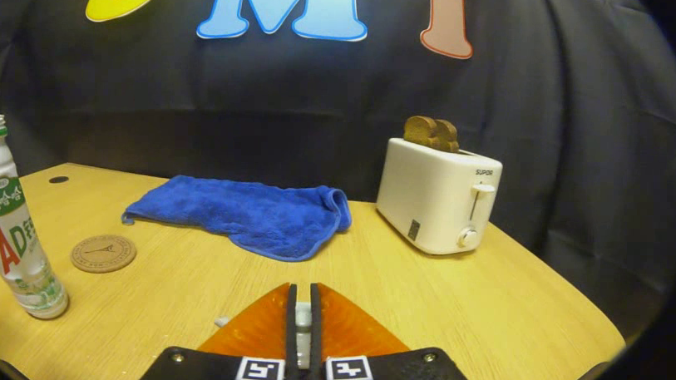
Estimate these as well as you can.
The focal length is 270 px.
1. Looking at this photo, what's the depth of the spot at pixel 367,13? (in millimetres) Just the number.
467
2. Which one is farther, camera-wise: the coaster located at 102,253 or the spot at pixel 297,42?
spot at pixel 297,42
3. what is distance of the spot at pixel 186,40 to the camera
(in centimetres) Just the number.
41.3
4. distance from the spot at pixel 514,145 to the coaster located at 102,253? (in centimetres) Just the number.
84.7
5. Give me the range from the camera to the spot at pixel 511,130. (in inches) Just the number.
22.2
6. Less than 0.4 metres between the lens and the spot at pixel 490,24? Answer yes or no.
No
